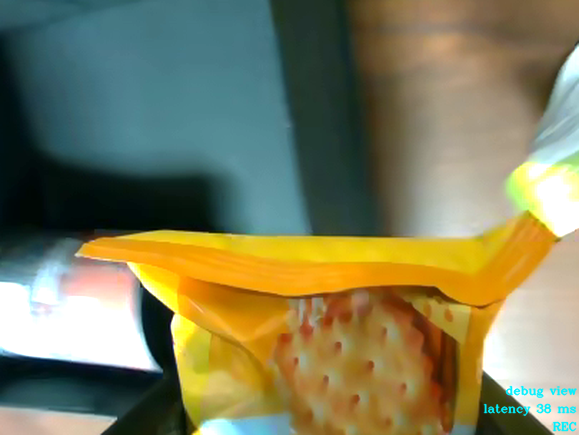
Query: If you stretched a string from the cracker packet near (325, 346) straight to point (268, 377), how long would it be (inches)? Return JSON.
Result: {"result_in": 0.4}
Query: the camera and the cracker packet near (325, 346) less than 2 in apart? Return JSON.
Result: {"result": false}
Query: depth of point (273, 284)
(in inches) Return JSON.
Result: {"result_in": 2.8}
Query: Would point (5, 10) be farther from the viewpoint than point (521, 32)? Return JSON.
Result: {"result": true}
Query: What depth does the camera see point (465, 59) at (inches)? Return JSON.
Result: {"result_in": 7.3}
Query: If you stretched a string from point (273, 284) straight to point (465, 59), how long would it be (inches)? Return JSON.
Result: {"result_in": 6.1}
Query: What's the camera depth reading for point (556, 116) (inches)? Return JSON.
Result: {"result_in": 6.7}
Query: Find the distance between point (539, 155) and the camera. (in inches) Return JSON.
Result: {"result_in": 6.3}
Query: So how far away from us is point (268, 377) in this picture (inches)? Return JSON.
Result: {"result_in": 2.8}
